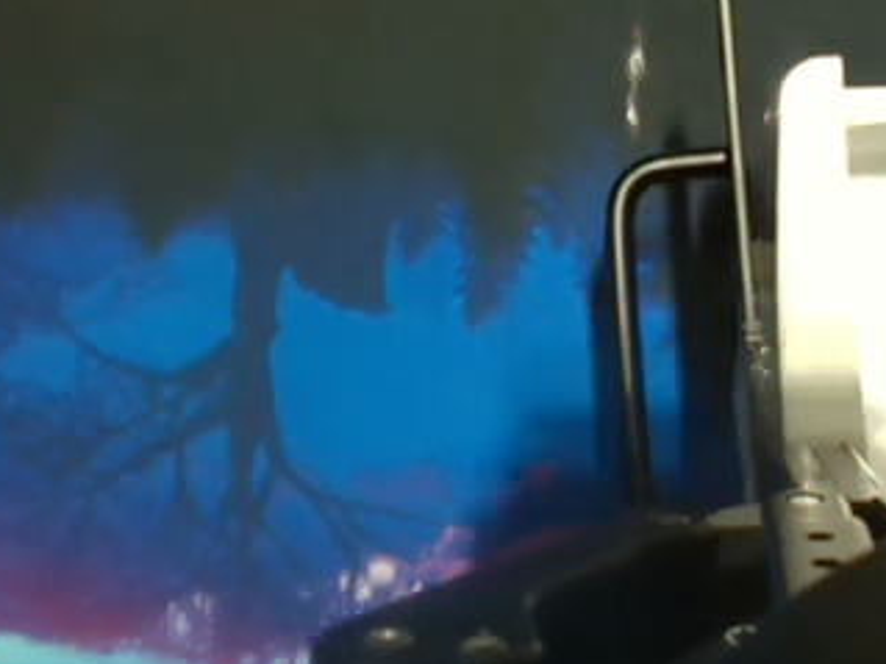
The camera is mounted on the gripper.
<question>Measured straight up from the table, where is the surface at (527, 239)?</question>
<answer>0.0 centimetres</answer>
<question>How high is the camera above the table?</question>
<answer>40.8 centimetres</answer>
